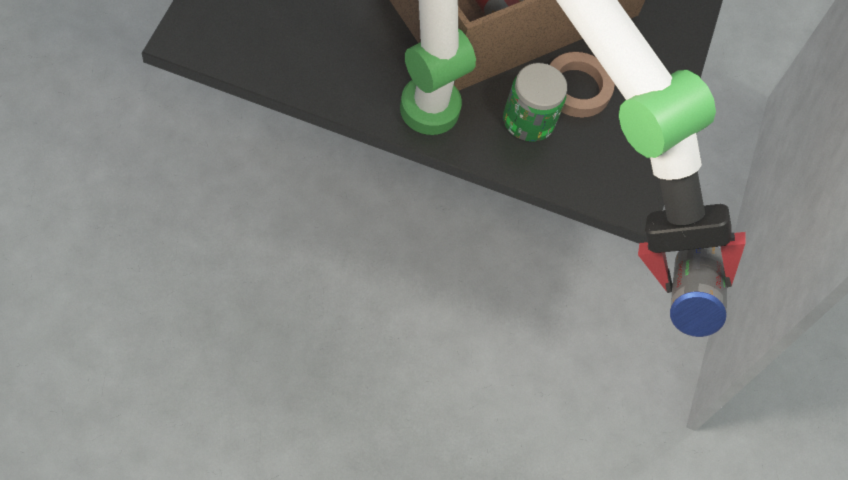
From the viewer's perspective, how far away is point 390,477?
2.151 m

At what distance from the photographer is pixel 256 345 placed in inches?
88.24

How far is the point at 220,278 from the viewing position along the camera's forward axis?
7.541 ft

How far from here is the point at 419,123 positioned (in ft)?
5.724

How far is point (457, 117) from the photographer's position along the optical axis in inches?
69.68

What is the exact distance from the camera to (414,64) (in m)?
1.658

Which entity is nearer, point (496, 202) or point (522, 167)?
point (522, 167)

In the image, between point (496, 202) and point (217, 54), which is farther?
point (496, 202)

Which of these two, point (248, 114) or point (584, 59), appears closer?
point (584, 59)

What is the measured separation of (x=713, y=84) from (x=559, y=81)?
1.081m

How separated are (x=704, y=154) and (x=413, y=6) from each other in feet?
3.403

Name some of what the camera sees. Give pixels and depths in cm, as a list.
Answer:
- jar (535, 102): 169.5 cm

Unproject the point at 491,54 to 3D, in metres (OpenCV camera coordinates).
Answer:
(0.108, -0.296, 1.770)

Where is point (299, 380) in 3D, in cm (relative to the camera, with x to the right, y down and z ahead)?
(-24.9, 28.1, 221.8)

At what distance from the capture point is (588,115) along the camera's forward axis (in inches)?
71.59

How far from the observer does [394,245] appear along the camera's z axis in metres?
2.379

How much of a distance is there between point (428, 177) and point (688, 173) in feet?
4.036

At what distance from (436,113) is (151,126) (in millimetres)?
932
